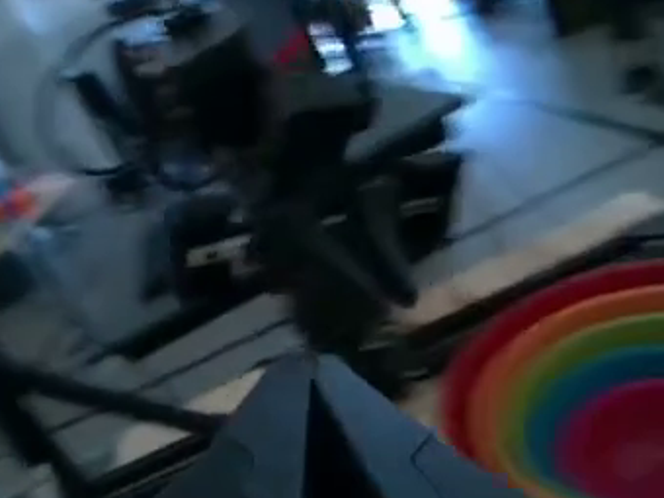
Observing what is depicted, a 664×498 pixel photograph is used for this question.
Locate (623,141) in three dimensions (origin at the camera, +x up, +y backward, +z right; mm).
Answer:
(415, -2646, 1117)

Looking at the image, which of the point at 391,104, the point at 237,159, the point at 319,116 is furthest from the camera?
the point at 391,104

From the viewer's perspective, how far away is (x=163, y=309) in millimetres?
1024

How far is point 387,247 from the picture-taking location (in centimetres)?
38.6

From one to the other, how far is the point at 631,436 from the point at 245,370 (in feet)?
1.698

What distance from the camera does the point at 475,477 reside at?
66 mm

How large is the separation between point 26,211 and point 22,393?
6.305 ft

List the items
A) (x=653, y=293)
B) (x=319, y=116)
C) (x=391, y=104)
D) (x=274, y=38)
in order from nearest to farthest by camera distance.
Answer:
(x=319, y=116) < (x=653, y=293) < (x=274, y=38) < (x=391, y=104)

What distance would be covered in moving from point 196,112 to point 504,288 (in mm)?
456

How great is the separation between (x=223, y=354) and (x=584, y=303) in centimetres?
54.8

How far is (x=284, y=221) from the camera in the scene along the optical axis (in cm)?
37.9

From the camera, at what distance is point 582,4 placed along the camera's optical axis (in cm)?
377.3

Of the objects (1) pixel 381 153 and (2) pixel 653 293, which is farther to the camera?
(1) pixel 381 153

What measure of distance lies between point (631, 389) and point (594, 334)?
51 millimetres

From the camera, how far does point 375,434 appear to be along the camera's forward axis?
7.5 centimetres

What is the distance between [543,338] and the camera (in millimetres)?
532

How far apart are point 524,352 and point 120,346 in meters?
0.678

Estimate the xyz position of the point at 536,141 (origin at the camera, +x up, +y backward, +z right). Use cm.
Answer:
(47.5, -298.1, 89.0)

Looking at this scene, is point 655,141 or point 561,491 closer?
point 561,491

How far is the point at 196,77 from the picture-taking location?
39.7 centimetres

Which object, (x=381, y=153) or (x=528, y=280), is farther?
(x=381, y=153)

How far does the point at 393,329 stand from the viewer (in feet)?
2.480

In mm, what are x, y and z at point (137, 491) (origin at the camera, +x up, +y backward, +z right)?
(-281, -704, -225)
